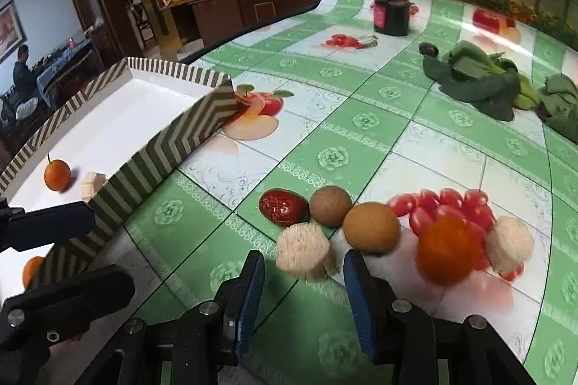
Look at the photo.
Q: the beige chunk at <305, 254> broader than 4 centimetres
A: No.
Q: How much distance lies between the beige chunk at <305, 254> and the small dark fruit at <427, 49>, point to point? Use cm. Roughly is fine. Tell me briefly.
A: About 30 centimetres, straight-line.
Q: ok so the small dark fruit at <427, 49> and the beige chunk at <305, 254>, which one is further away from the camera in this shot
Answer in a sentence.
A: The farther one is the small dark fruit.
